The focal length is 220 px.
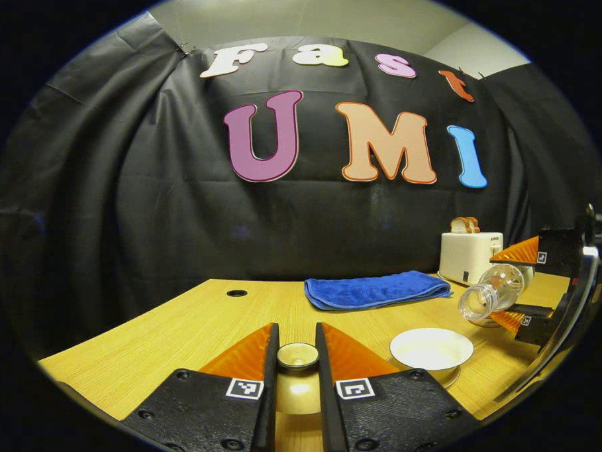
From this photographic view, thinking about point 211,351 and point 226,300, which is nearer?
point 211,351

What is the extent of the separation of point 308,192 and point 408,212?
320 mm

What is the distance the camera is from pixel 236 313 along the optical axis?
1.197 ft

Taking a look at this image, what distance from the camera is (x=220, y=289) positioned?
0.519 metres

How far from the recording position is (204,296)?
1.465 feet

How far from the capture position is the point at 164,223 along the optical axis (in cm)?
55.9

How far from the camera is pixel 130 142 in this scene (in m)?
0.450

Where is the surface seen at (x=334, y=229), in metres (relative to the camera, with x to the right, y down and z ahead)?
(0.100, 0.012, 0.618)

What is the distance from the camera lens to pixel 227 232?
2.040ft

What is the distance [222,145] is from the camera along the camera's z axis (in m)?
0.601

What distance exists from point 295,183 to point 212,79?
593 millimetres

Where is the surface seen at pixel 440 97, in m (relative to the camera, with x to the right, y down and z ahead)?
(0.600, -0.634, 0.592)

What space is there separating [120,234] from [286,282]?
552mm

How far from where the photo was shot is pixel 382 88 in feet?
2.015

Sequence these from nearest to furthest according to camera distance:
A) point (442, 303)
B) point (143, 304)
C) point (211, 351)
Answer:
point (211, 351)
point (442, 303)
point (143, 304)

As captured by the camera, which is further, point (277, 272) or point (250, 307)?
point (277, 272)

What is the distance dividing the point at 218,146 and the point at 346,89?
19.89 inches

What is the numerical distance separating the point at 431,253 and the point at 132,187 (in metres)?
0.975

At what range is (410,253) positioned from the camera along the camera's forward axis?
604 mm

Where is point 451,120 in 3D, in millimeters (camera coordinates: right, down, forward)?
(598, -481, 584)

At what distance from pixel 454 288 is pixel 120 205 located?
3.254 feet

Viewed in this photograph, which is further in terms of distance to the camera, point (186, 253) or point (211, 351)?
point (186, 253)

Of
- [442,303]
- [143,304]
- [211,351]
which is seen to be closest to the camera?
[211,351]
